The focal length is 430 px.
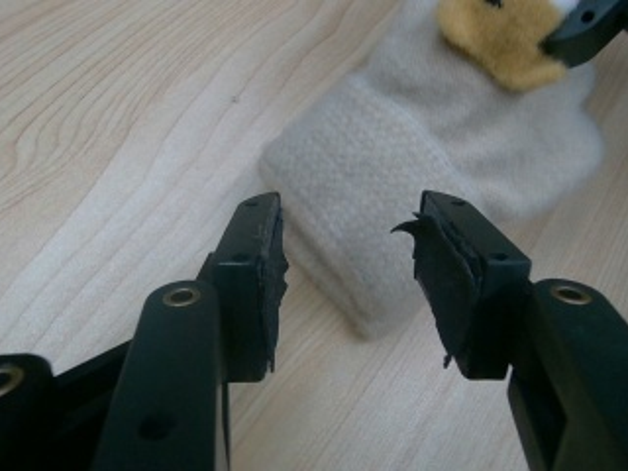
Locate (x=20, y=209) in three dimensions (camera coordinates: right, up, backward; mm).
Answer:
(-115, 10, -168)

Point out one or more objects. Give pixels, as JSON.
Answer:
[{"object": "cream sock", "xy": [417, 187]}]

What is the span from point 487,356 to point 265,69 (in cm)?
17.8

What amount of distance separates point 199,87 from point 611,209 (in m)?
0.211

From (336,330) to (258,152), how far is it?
3.40 inches

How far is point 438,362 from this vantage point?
0.168 metres

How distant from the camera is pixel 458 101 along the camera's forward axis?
131 millimetres

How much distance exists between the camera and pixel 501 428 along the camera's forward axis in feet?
0.527

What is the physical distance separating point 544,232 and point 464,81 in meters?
0.105

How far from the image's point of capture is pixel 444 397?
0.533 ft

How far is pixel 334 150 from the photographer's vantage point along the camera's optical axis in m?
0.149

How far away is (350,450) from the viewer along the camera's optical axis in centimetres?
15.1

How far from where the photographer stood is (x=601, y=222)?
204mm

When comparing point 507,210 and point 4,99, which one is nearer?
point 507,210

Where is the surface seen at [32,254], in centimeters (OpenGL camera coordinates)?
(-10.6, -0.7, -16.2)

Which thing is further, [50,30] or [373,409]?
[50,30]

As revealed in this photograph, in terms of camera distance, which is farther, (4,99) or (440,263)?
(4,99)

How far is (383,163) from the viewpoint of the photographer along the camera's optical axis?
0.145m
